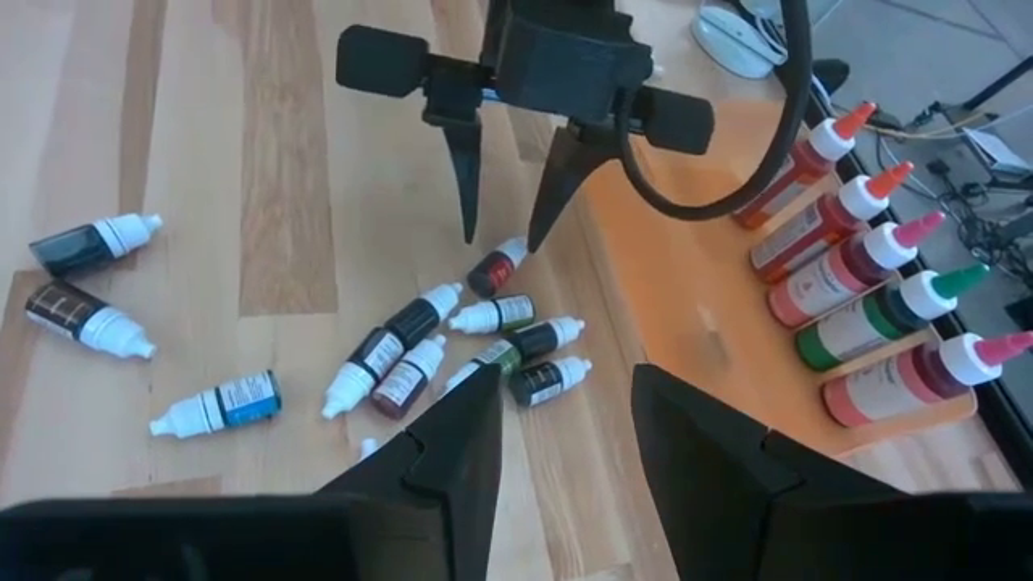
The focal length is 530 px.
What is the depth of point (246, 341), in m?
0.248
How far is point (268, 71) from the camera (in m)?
0.331
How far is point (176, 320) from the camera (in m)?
0.241
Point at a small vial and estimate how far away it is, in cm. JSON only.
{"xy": [66, 309], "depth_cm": 21.1}
